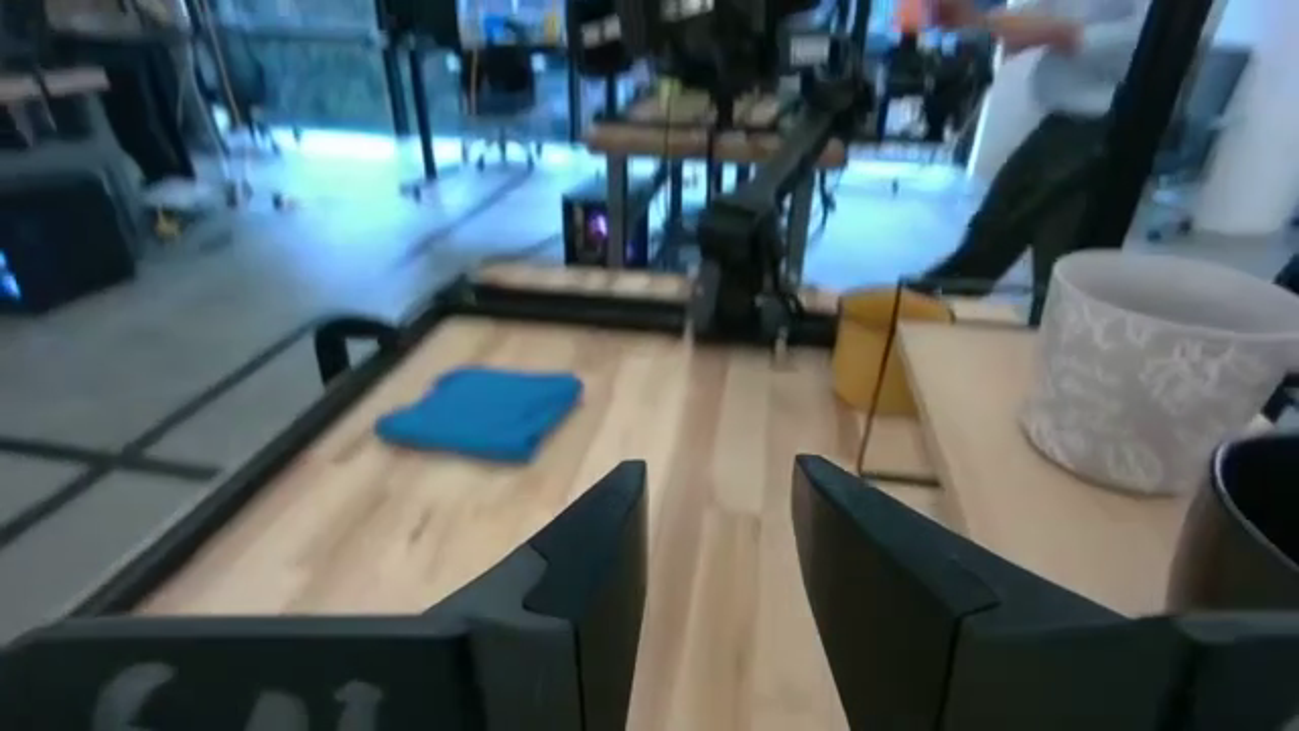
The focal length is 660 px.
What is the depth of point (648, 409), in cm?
65.4
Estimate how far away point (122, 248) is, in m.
2.846
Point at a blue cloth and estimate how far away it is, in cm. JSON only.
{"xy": [484, 417], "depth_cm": 61.1}
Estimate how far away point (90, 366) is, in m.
2.316
